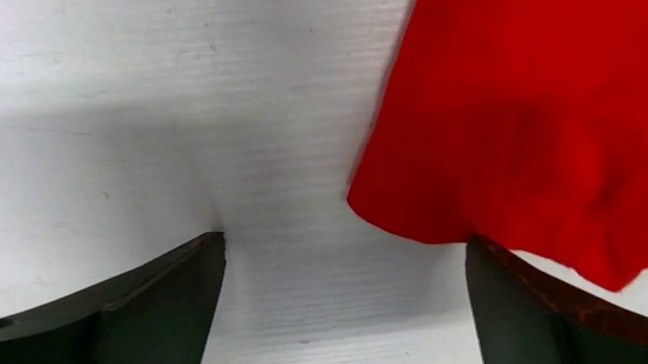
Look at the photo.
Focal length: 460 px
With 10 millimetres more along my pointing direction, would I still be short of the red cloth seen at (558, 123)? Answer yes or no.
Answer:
Yes.
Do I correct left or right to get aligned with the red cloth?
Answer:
Right.
